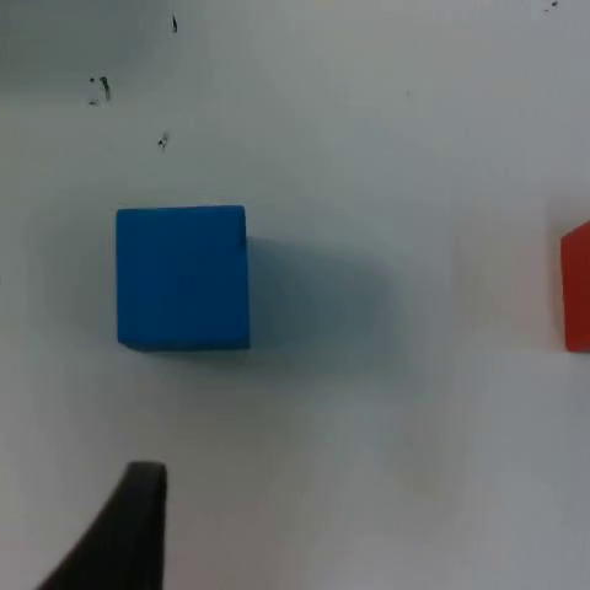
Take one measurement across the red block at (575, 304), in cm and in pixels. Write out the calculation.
Real size ≈ 4.9 cm
Edge pixels: (575, 229), (575, 352)
Size in pixels = 352 - 229 = 123 px
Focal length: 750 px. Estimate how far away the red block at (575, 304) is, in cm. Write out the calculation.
Distance from the camera = focal length · real size / size in pixels = 750 · 4.9 / 123 = 29.9 cm
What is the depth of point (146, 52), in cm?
34.3
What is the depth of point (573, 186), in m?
0.32
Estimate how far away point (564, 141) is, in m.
0.32
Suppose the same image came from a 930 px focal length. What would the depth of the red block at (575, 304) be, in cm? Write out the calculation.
Distance from the camera = focal length · real size / size in pixels = 930 · 4.9 / 123 = 37.0 cm
